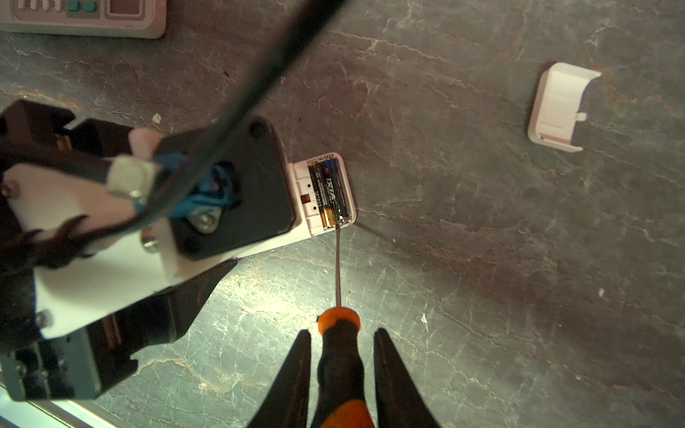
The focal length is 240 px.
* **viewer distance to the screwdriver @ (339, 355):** 8 cm.
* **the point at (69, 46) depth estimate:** 19 cm.
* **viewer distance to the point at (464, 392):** 19 cm.
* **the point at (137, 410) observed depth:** 19 cm.
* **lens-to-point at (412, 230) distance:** 19 cm.
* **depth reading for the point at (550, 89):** 18 cm.
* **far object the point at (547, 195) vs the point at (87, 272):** The point at (547, 195).
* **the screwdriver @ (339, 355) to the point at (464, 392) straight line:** 17 cm.
